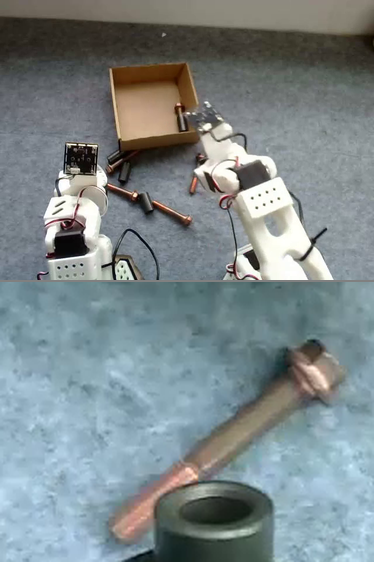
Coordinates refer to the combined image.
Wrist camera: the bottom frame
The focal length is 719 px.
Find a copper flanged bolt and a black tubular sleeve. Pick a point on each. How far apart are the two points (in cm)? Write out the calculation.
Copper flanged bolt: at (233, 441), depth ≈ 19.4 cm
Black tubular sleeve: at (213, 540), depth ≈ 10.5 cm
Difference in the image plane ≈ 1.5 cm
Depth difference = 19.4 − 10.5 = 8.9 cm
Straight-line distance = √(difference in the image plane² + depth difference²) = √(1.5² + 8.9²) = 9.0 cm
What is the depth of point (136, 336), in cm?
20.0
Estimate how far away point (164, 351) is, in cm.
20.1
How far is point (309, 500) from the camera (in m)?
0.204
